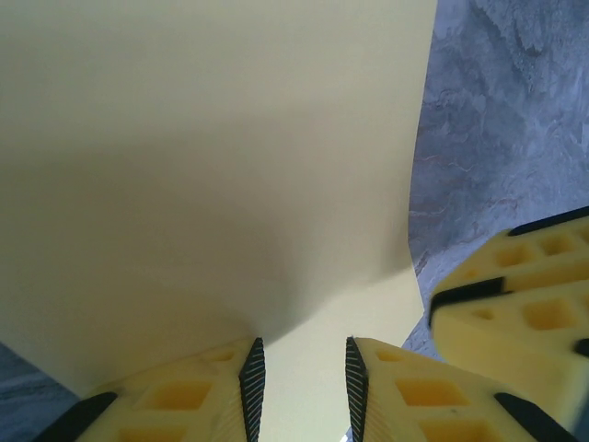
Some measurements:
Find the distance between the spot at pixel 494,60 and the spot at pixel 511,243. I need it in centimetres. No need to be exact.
8cm
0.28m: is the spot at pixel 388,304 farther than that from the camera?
no
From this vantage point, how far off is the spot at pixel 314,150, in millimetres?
91mm
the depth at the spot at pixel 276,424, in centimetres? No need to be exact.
11cm
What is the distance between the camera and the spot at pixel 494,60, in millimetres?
146mm
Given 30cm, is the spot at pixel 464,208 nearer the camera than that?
yes
